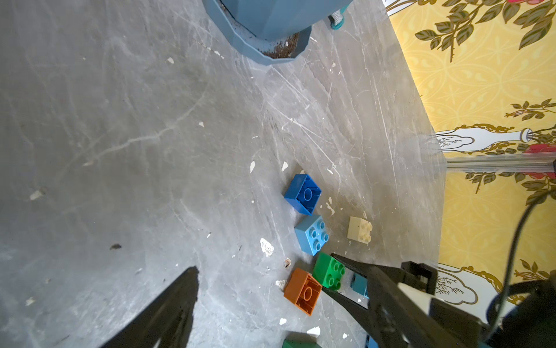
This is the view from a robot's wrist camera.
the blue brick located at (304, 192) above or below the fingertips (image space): above
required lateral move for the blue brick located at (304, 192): right
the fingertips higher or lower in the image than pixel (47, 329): higher
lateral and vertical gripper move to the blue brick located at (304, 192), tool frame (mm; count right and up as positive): (27, -30)
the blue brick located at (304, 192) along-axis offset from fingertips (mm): 116
